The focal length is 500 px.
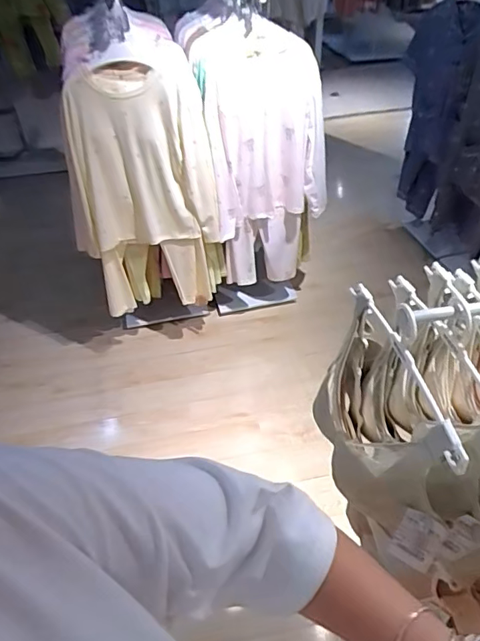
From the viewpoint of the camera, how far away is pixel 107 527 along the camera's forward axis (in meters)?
0.298

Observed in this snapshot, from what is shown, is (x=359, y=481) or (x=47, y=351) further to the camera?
(x=47, y=351)

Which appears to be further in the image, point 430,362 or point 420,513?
point 430,362

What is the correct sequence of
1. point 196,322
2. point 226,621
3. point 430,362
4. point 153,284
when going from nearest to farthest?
point 430,362, point 226,621, point 153,284, point 196,322

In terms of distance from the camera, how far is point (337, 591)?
390 millimetres

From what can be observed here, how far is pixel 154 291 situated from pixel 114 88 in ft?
2.718

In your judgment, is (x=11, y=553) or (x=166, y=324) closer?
(x=11, y=553)

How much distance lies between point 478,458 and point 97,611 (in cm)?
39.3

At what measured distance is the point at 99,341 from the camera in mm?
2280

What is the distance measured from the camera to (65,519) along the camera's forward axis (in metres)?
0.277

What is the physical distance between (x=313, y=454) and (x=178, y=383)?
61.7cm

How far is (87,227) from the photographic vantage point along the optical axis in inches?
70.84

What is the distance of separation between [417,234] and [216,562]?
2570 millimetres

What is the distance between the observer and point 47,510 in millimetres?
272

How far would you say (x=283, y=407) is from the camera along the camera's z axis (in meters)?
1.962

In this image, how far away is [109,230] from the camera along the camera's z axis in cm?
182.5

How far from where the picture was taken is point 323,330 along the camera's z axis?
91.46 inches

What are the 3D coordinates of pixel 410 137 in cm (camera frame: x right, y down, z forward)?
(84.2, -90.1, 244.4)

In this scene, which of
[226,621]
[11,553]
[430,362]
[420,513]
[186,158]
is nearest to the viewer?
[11,553]

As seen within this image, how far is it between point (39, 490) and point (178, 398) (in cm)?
176.3

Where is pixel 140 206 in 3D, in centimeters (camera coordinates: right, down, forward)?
(-36.7, -41.9, 182.3)

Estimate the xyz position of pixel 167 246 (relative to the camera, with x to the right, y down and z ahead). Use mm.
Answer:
(-281, -286, 1921)

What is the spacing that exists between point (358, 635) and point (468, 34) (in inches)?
87.44
